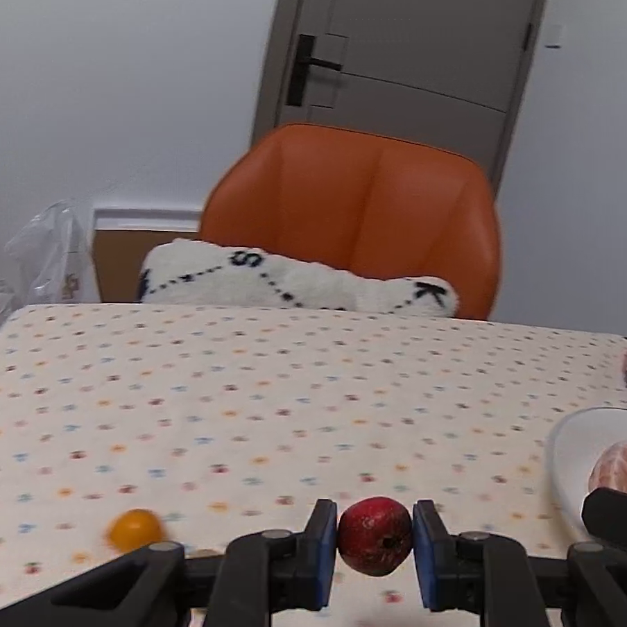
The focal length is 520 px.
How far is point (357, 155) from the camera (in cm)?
78.5
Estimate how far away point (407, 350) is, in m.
0.462
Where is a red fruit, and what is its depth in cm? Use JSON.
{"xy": [374, 528], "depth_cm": 14.2}
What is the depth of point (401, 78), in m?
1.438
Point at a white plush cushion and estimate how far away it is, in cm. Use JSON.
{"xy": [189, 272], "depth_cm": 69.3}
